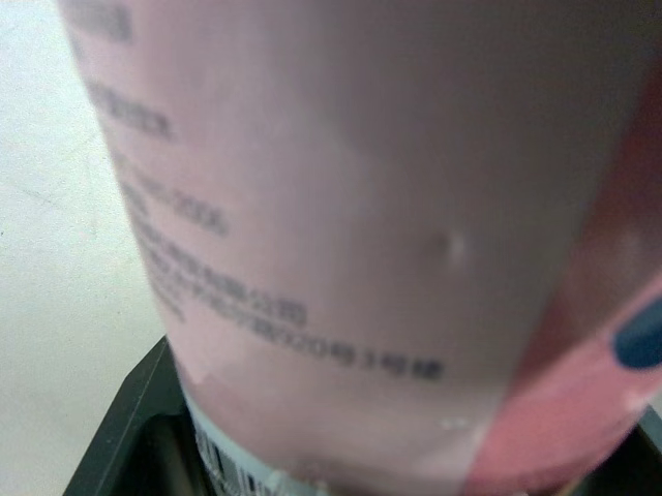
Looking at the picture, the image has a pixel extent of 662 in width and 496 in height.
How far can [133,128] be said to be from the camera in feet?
0.179

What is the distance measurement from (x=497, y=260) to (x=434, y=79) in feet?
0.072

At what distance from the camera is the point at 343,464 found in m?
0.046

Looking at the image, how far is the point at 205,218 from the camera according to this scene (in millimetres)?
48

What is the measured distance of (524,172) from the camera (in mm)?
44

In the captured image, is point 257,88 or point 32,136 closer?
point 257,88

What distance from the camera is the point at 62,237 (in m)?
0.112

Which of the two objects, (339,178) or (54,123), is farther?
(54,123)

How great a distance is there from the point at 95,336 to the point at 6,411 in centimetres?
2.7

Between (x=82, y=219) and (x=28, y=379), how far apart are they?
4.4 centimetres

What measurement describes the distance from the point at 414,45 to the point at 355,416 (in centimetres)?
4.0

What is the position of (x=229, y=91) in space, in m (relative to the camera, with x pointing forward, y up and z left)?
(0.044, 0.017, 0.011)

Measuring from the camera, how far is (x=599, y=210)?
0.047 m

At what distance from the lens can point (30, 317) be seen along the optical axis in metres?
0.107

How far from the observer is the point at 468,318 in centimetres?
4.8

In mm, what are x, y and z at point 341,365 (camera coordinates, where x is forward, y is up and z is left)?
(46, -13, -1)

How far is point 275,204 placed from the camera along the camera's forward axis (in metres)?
0.045

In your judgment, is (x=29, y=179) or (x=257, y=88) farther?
(x=29, y=179)

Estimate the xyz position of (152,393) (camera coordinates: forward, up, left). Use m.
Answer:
(0.060, -0.022, 0.027)

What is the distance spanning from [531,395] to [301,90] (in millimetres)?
43

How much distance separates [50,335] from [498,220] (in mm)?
116
